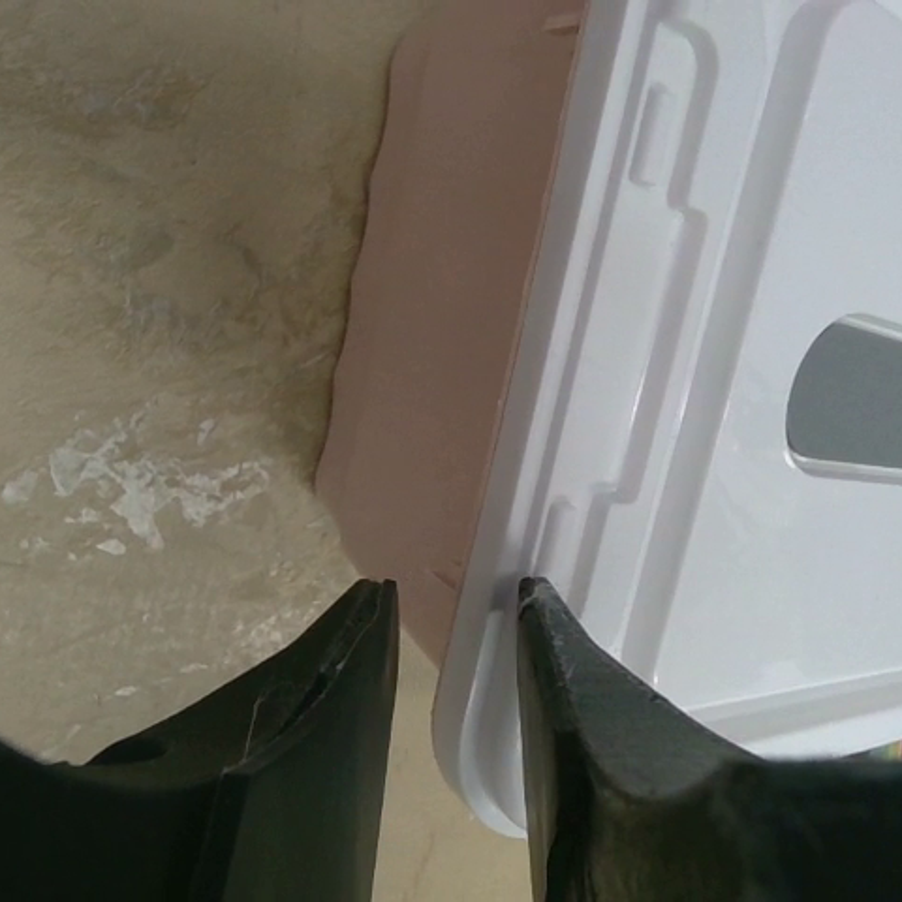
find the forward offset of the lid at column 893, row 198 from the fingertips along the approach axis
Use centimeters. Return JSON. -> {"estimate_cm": 7.6}
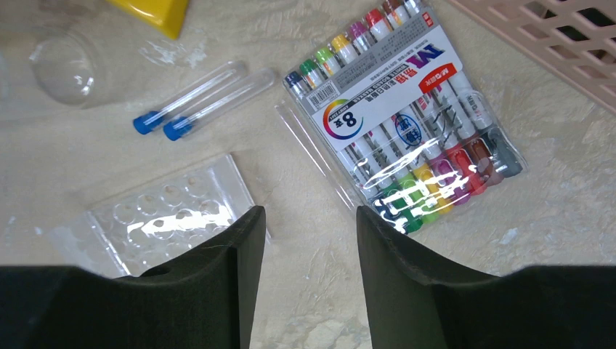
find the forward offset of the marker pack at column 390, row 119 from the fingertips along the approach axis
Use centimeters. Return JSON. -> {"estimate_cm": 7.5}
